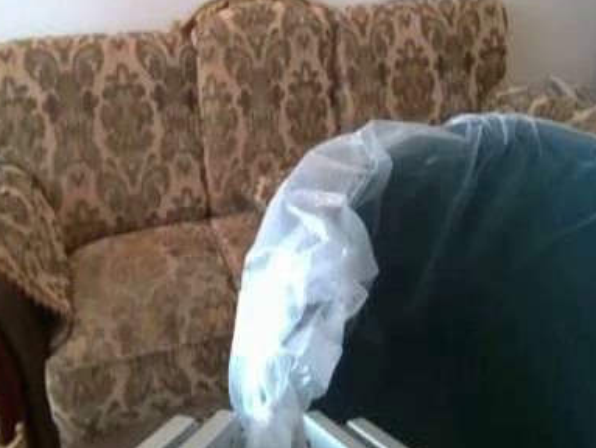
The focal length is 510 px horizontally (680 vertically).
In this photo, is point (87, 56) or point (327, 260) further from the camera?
point (87, 56)

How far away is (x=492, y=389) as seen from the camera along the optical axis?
0.920 ft

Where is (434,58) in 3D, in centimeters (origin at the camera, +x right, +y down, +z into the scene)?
(52.7, -48.8, 206.7)

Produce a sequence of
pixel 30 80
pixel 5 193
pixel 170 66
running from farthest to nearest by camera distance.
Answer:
pixel 170 66 → pixel 30 80 → pixel 5 193

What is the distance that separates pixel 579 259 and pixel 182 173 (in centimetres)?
163.6

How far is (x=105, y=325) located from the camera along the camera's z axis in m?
1.261

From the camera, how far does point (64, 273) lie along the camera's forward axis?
1.472 meters

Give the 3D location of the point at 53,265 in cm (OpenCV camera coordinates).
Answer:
(-73.8, 9.2, 144.5)

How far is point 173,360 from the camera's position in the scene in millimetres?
1264

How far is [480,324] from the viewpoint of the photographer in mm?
273

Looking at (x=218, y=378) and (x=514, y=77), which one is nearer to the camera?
(x=218, y=378)

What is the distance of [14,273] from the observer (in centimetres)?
117.7

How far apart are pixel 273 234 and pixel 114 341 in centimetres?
115.5

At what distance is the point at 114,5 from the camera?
6.217ft

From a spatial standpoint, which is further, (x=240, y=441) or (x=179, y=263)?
(x=179, y=263)

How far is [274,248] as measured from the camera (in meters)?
0.195

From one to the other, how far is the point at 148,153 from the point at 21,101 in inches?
17.18

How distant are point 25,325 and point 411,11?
163.3cm

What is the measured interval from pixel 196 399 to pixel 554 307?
1.153 meters

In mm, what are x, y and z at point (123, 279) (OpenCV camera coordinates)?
(-514, 120, 1435)

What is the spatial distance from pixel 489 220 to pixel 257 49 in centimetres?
167.4

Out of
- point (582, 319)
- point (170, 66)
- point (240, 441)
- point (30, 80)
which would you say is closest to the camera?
point (240, 441)

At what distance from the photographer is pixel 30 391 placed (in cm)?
120.3
